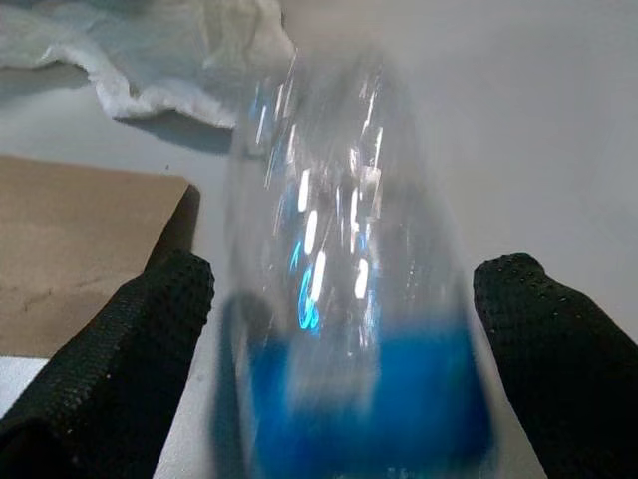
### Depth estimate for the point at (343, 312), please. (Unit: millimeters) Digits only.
110

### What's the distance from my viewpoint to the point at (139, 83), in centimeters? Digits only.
15

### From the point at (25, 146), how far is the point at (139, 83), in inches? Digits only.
2

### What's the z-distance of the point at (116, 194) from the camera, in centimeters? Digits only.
13

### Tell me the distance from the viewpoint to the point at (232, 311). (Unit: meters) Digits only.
0.12

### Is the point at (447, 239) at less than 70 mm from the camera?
no

